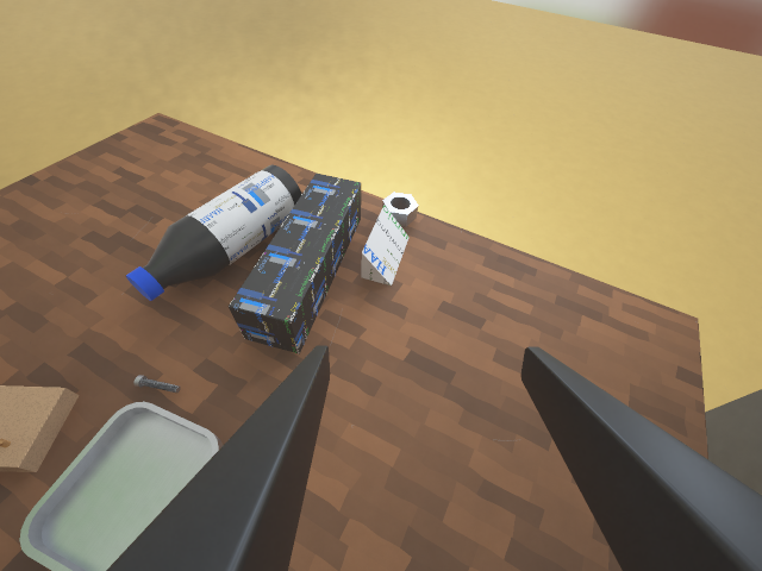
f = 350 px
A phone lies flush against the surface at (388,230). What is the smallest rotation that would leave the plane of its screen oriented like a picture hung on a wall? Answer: 41°
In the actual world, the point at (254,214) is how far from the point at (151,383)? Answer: 0.178 m
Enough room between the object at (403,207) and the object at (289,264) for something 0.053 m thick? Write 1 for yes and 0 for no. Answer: 0
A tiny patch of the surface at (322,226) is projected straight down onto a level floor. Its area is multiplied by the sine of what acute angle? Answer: 90°
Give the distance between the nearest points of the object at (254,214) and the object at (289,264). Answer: 0.008 m
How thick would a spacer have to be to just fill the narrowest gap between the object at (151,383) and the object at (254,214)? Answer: 0.066 m
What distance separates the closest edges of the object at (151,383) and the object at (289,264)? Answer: 0.063 m
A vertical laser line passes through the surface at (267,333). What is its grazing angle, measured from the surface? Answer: 0°
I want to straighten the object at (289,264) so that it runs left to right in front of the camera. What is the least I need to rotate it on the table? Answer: 75°
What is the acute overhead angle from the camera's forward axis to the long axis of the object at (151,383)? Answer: 83°
